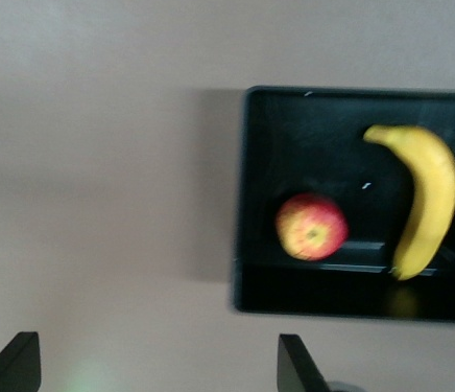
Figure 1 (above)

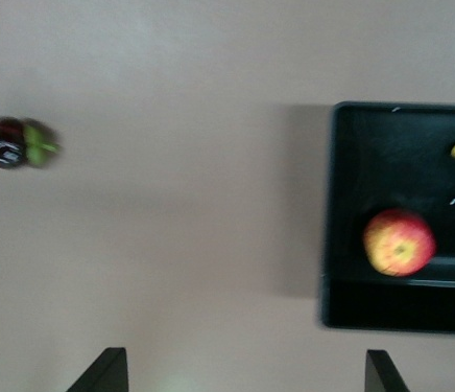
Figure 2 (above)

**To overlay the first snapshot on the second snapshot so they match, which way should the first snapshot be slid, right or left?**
Right.

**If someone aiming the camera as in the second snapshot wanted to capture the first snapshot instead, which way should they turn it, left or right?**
Right.

